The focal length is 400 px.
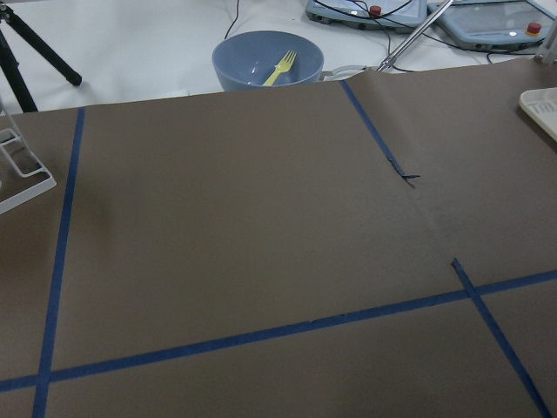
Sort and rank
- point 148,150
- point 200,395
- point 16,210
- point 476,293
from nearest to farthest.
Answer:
point 200,395, point 476,293, point 16,210, point 148,150

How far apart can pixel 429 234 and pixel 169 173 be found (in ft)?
1.033

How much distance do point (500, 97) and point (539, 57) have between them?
0.487 ft

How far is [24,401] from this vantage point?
1.074 ft

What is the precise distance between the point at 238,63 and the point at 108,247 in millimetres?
460

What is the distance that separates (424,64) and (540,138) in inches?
15.25

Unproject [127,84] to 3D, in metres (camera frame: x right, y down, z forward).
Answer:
(-0.302, -0.252, 0.806)

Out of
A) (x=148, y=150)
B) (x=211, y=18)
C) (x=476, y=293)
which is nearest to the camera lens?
(x=476, y=293)

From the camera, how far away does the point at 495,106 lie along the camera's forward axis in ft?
2.000

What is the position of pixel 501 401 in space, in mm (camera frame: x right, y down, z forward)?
(186, 159, 337)

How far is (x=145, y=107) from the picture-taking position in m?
0.585

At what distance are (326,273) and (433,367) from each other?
12.9cm

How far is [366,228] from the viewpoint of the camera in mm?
452

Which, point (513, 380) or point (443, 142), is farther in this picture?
point (443, 142)

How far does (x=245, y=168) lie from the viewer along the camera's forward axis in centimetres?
50.9

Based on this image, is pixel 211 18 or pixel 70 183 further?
pixel 211 18

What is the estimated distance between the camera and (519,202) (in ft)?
1.585

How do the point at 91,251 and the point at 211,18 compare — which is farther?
the point at 211,18

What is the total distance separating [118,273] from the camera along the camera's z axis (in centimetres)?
40.7

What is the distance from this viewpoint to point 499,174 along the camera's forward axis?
20.23 inches

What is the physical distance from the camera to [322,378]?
0.346 m

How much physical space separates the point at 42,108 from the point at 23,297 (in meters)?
0.496

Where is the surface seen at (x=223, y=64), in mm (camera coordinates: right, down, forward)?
(-99, -260, 715)
